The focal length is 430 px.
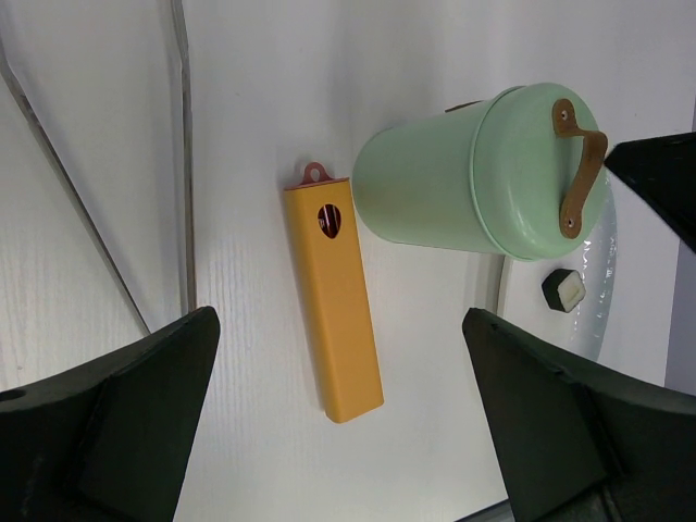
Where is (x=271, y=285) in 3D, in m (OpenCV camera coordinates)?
(-0.063, 0.016, 0.341)

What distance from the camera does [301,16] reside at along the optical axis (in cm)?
33.1

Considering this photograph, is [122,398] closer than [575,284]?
Yes

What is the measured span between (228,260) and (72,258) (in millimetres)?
101

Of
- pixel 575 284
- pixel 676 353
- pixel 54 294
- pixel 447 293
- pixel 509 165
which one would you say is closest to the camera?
pixel 509 165

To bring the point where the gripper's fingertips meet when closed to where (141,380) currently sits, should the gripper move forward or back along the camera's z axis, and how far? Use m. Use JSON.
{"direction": "back", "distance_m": 0.055}

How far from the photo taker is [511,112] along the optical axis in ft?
0.77

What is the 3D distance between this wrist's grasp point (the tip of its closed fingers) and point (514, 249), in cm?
14.8

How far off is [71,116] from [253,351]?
0.20 metres

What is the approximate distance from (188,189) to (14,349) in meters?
0.15

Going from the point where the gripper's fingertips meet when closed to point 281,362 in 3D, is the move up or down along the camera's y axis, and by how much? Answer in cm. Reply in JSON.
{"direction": "down", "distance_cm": 6.2}

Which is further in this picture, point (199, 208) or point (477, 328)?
point (199, 208)

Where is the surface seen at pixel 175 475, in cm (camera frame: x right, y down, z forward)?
(-4.7, 5.7, 11.3)

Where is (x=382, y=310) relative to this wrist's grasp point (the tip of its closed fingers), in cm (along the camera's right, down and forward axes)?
(3.2, 2.3, 24.7)

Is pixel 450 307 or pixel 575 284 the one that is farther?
pixel 575 284

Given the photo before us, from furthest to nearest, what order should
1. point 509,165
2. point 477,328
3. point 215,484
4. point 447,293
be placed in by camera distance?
1. point 447,293
2. point 215,484
3. point 509,165
4. point 477,328

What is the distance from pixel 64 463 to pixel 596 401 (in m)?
0.09

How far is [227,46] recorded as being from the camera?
0.31 meters

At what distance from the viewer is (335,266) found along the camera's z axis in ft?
1.11

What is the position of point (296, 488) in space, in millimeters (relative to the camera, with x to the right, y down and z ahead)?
(-47, 196, 369)

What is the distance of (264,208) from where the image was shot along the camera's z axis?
33.2 cm

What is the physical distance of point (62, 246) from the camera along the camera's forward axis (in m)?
0.27

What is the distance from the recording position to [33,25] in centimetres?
25.2

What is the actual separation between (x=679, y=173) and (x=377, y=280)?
9.66 inches

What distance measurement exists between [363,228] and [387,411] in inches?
7.05

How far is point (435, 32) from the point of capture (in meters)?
0.40

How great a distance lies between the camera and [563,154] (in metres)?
0.25
